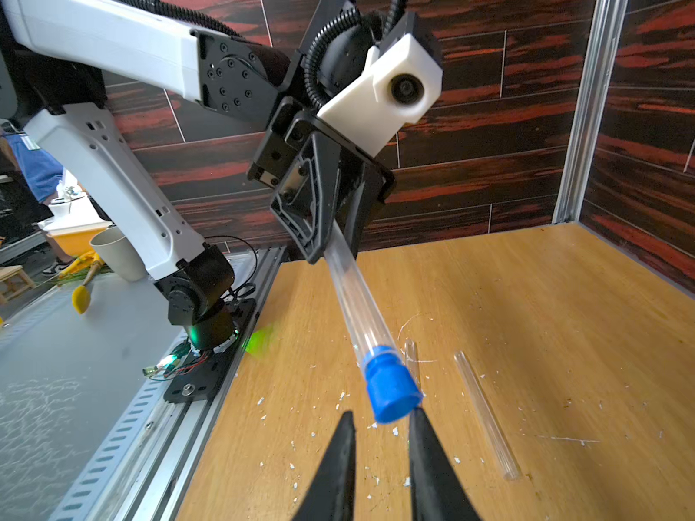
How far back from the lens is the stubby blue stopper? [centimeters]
The depth is 10 cm.
